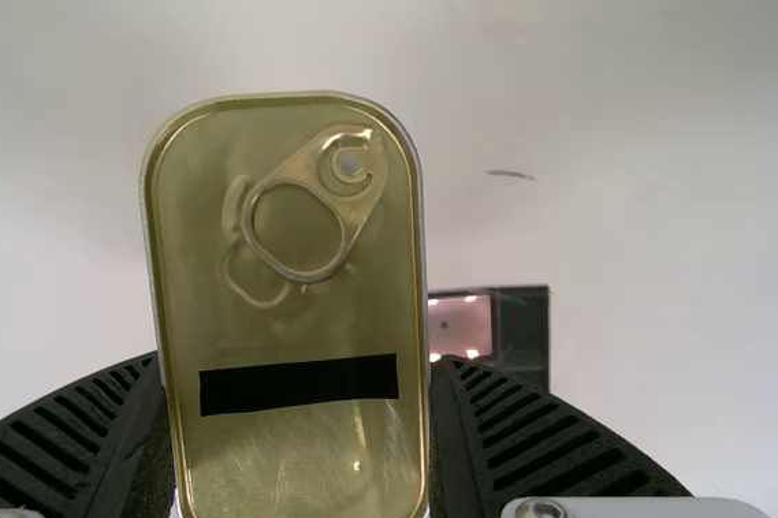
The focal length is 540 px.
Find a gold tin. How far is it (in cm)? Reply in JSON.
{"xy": [290, 321], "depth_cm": 11.2}
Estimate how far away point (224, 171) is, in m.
0.108
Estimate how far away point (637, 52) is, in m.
0.261
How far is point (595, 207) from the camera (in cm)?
27.0
